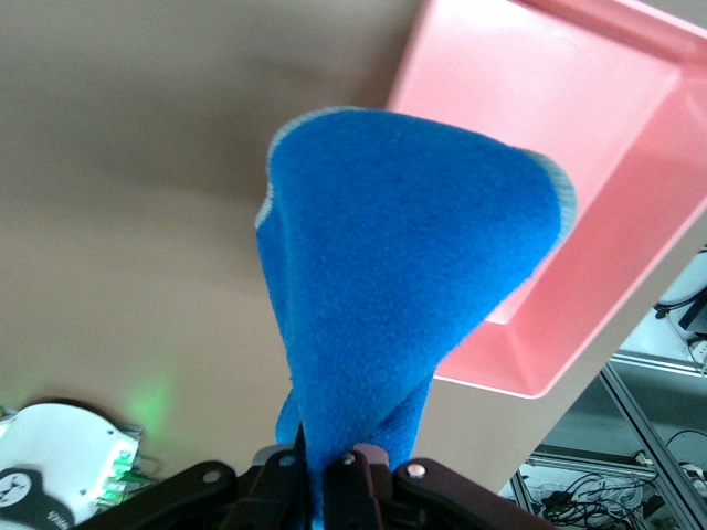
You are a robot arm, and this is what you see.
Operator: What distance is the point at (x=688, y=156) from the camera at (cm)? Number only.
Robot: 33.7
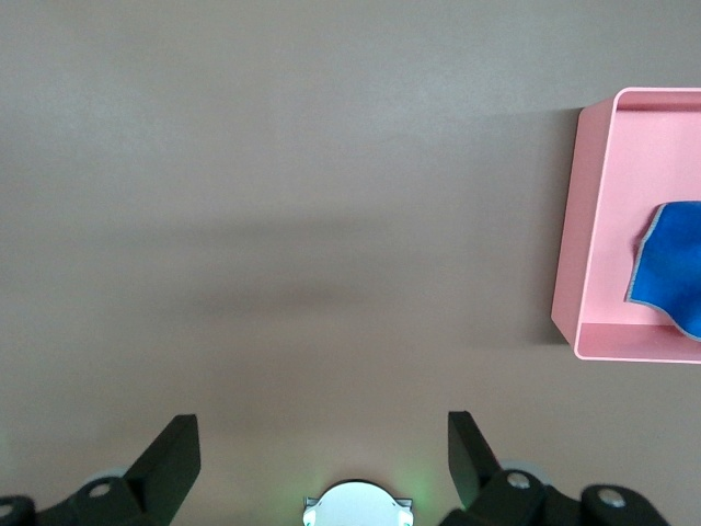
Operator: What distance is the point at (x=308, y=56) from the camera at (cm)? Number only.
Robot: 55.2
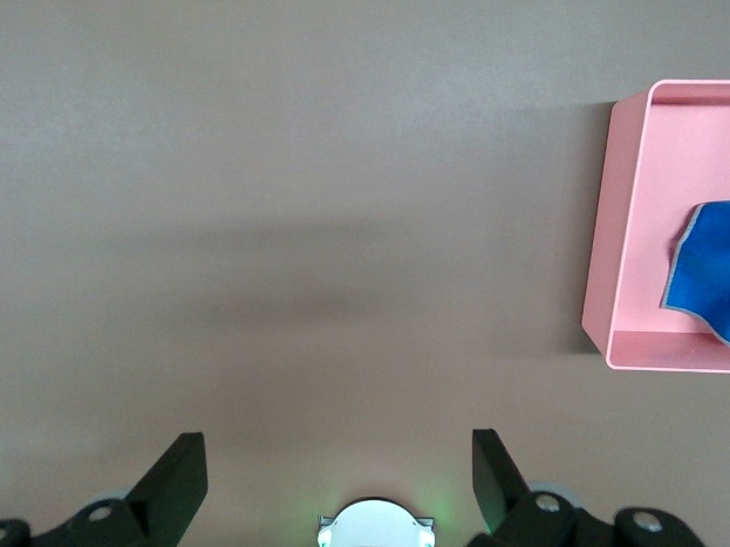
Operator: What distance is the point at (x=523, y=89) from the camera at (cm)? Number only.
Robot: 55.0
